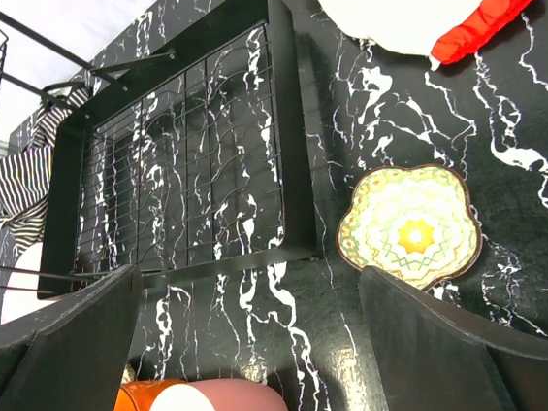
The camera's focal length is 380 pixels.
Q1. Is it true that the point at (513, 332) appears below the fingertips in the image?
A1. Yes

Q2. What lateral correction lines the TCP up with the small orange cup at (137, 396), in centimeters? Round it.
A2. Left by 10cm

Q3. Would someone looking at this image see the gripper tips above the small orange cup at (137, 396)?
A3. Yes

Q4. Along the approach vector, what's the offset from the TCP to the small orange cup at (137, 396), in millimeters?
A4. 18mm

